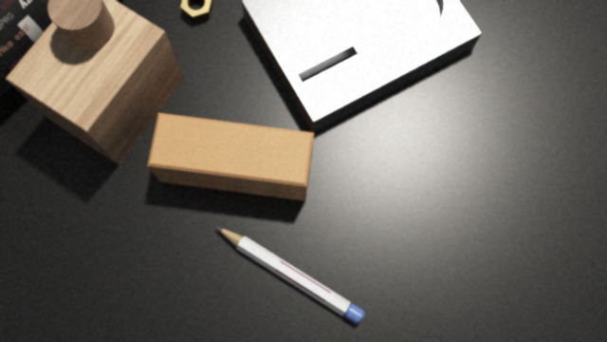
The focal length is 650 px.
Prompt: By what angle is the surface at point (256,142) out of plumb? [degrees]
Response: 90

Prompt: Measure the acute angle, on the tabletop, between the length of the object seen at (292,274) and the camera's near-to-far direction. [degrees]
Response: 60

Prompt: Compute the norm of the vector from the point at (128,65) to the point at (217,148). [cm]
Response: 5.8

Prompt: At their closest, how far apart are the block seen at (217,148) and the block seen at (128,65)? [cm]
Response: 1.3

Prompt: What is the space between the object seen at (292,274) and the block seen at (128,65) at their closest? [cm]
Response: 6.5

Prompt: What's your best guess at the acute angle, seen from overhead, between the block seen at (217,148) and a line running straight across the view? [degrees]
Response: 8

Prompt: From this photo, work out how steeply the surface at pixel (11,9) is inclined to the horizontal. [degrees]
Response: 46

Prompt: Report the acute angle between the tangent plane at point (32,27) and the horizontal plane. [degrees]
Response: 69

